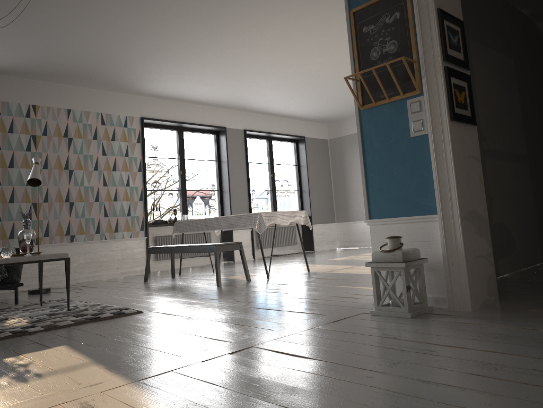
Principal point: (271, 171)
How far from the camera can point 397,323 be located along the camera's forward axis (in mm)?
2671

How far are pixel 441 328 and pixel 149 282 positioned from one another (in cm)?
453

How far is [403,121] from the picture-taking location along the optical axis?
3.23m

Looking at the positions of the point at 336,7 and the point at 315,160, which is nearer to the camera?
the point at 336,7

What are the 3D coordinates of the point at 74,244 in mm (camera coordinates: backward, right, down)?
(-6960, -2922, 1077)

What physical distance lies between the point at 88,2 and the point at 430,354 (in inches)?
178

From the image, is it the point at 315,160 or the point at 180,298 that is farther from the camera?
the point at 315,160

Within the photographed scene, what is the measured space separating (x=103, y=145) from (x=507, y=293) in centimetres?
616

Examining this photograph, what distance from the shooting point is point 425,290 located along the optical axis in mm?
2974

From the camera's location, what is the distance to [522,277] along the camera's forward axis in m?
4.13

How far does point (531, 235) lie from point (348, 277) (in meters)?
1.97

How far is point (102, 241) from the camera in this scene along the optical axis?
725 cm

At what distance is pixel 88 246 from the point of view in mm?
7110

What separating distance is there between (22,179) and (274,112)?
5.05m

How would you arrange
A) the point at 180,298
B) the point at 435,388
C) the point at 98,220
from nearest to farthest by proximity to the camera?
the point at 435,388 → the point at 180,298 → the point at 98,220

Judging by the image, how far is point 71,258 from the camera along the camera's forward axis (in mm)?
6914

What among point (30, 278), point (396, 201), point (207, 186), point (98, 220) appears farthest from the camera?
point (207, 186)

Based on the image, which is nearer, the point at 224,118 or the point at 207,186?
the point at 224,118

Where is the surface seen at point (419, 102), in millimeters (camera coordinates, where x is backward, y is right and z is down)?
(-3130, 985, -460)

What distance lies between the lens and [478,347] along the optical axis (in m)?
2.06

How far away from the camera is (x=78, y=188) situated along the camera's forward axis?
23.4 feet

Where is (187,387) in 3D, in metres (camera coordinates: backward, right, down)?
(-1.83, -0.33, 0.84)

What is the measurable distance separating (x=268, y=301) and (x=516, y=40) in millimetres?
4208
